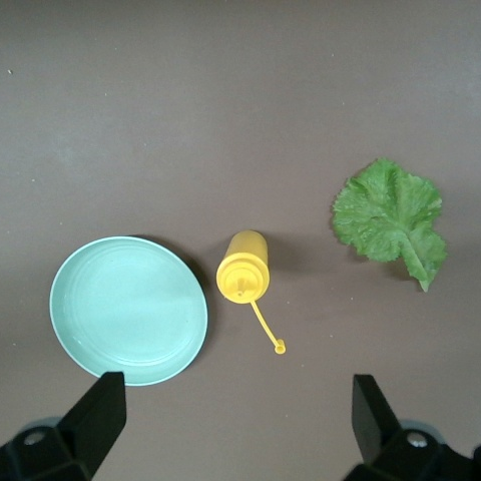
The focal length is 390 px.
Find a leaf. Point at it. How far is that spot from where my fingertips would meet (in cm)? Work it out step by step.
Where the fingertips would meet: at (242, 383), depth ≈ 16.4 cm
Leaf: at (387, 207), depth ≈ 45.9 cm
Ahead = object depth - fingertip depth = 45.9 - 16.4 = 29.5 cm
Right of the fingertips ≈ 15.2 cm
Down from the fingertips ≈ -10.0 cm
Total distance = √(ahead² + right² + down²) = √(29.5² + 15.2² + (-10.0)²) = 34.7 cm
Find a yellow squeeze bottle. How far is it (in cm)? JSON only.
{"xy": [242, 273], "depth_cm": 33.5}
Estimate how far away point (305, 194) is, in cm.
46.8
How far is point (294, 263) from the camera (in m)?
0.487
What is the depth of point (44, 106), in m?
0.455
